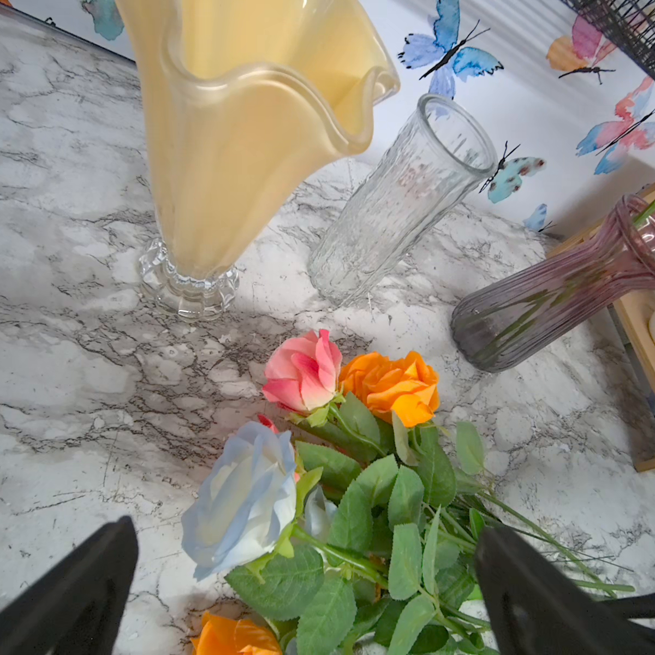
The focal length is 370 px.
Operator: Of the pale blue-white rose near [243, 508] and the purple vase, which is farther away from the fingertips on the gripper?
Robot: The purple vase
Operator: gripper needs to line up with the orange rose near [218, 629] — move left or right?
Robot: Left
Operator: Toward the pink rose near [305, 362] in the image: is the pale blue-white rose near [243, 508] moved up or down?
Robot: Up
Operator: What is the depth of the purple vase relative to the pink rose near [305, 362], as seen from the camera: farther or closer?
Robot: Farther
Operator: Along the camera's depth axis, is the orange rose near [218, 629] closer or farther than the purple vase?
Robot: Closer
